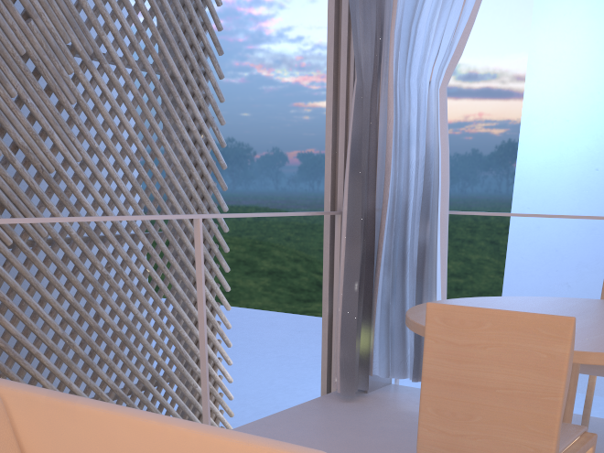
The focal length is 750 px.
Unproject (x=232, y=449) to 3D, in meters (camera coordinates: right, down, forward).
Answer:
(-0.06, 0.17, 0.60)

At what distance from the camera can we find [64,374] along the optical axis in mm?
3527

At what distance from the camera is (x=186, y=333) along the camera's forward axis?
4362 mm

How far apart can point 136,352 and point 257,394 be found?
3.81 m

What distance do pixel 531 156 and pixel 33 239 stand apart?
5943 mm

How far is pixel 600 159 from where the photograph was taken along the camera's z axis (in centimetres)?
785

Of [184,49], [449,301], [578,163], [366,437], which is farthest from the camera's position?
[578,163]

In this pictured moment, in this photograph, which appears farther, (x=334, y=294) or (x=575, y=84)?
(x=575, y=84)

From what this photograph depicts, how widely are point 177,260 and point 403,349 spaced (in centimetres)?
250

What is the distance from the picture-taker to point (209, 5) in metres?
4.61

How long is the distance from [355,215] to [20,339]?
6.31ft

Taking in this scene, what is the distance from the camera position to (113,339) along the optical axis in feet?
12.8

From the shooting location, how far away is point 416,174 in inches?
82.3

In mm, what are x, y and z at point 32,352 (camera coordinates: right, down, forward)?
(-1185, 531, 3374)

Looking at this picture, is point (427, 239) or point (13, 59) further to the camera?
point (13, 59)

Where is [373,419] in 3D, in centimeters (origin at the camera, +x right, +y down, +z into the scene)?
(18, 47, 188)

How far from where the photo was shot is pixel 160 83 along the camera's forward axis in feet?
13.8

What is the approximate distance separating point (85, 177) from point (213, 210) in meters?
1.03

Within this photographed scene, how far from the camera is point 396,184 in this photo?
2.13 m

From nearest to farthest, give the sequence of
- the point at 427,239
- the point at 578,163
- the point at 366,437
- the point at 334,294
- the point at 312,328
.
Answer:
the point at 366,437, the point at 427,239, the point at 334,294, the point at 578,163, the point at 312,328

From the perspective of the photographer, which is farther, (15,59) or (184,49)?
(184,49)

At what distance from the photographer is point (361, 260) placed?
2.07 meters

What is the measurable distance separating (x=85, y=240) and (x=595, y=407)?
547 cm
